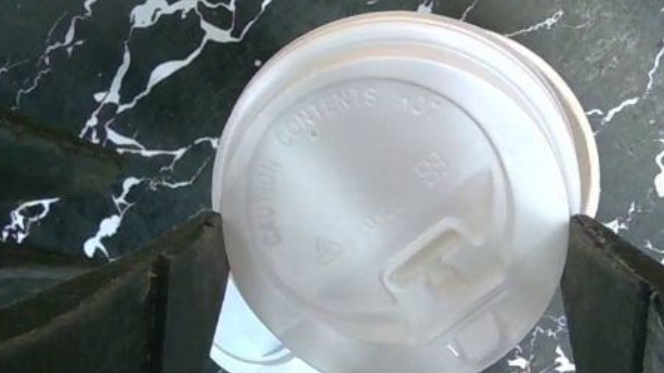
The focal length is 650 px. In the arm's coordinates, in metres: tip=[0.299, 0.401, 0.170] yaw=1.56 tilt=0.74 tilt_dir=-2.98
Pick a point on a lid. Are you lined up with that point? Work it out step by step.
Lid: at (400, 189)
Spot straight below the gripper: (392, 226)
Offset right in the image ≈ 0.003 m
Offset up in the image ≈ 0.010 m
Image right, in the arm's axes = (cos(yaw), sin(yaw)) = (cos(1.56), sin(1.56)) = (0.011, 1.000)
Image up, in the arm's axes = (-sin(yaw), cos(yaw)) = (-1.000, 0.011)
Move = offset right × image right + offset up × image up = 0.003 × (0.011, 1.000) + 0.010 × (-1.000, 0.011) = (-0.010, 0.003) m
Target = tip + move = (0.299, 0.401) + (-0.010, 0.003) = (0.289, 0.404) m
Length of the move = √((-0.010)² + 0.003²) = 0.010 m
Lined up (within 0.02 m)? 0.010 < 0.02, so yes
